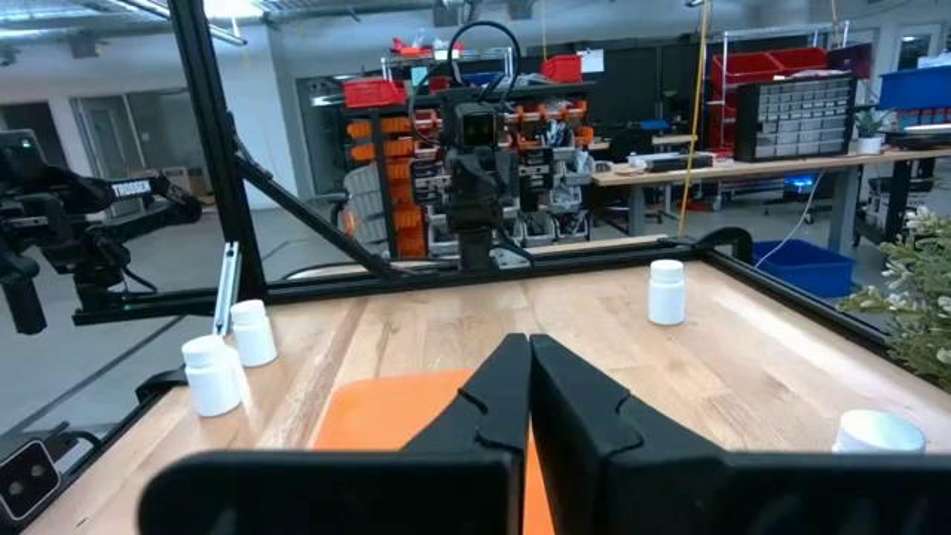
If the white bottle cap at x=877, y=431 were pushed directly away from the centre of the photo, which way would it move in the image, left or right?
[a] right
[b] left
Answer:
a
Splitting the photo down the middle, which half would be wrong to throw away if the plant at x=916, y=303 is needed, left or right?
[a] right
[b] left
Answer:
a
